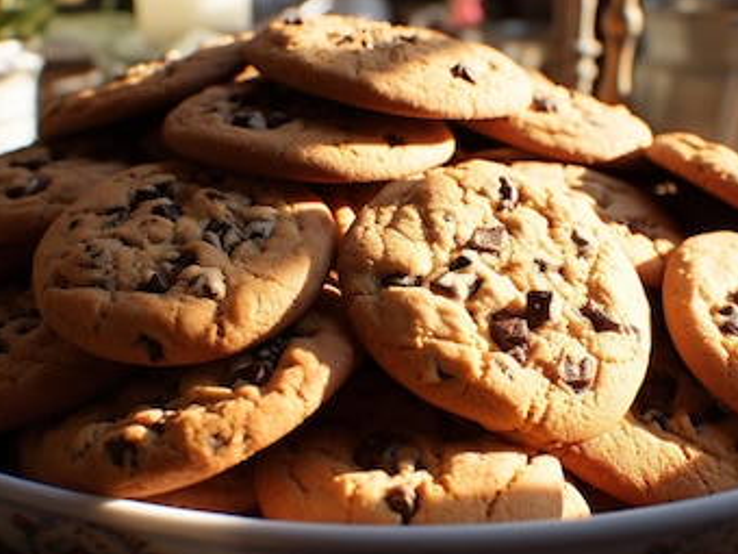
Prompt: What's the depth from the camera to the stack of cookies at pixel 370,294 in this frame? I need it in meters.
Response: 0.383m

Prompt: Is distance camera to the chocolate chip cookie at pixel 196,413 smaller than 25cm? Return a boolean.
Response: false

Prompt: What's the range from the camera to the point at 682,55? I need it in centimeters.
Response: 71.5cm

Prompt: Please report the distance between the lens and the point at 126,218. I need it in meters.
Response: 0.411m

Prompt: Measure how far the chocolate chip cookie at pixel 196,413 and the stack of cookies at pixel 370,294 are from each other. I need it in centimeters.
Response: 5.7cm

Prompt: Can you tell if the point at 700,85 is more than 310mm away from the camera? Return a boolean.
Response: true

